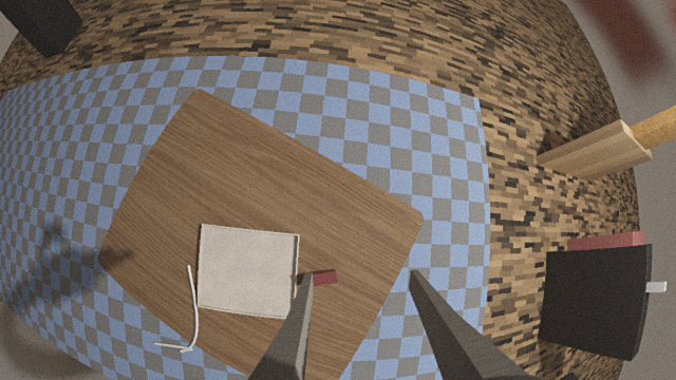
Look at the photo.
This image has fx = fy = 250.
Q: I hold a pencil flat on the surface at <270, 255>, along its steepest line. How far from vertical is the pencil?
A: 90 deg
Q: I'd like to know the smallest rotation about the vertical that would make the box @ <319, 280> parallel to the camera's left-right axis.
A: 9 deg
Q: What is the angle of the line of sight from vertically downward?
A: 14 deg
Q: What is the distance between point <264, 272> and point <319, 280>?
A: 99 mm
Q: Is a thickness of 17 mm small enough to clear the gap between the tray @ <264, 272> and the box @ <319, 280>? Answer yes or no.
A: no
